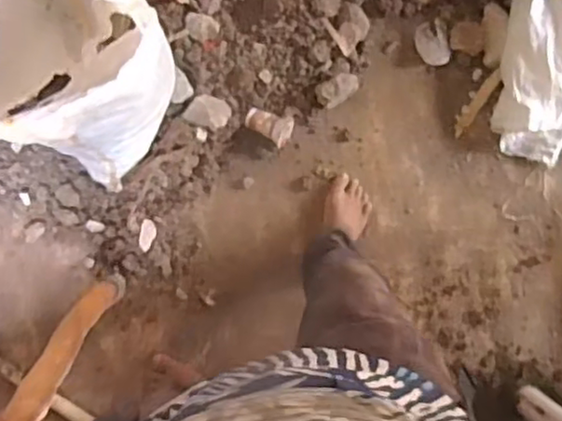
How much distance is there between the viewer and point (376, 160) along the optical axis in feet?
4.540

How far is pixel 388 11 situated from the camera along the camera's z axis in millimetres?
1333

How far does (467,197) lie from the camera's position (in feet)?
4.557

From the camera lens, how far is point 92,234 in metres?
1.334

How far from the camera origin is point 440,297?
1.382 meters

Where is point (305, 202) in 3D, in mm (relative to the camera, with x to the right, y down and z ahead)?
(56, -18, 1351)

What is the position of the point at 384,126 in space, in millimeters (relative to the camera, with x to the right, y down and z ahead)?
(227, -182, 1378)

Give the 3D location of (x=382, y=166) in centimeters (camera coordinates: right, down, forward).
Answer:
(22.4, -9.7, 138.6)

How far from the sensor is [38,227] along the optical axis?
1.318 meters

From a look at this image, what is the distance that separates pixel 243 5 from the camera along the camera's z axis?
1295 millimetres

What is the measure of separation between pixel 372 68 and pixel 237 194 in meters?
0.385

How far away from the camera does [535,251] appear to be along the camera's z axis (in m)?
1.385

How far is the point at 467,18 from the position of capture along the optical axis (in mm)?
1351

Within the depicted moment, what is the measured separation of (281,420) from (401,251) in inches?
41.46
